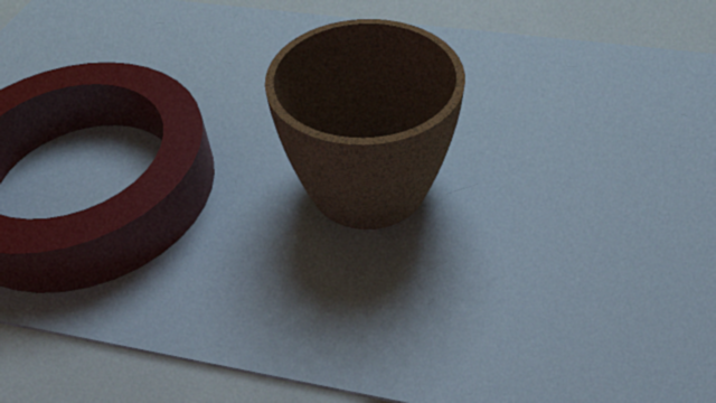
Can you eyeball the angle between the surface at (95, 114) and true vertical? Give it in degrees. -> 0
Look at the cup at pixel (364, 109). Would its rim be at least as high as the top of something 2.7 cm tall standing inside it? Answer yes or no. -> yes
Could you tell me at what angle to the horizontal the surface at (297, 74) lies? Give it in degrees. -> 84
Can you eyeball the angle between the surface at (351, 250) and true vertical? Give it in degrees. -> 90
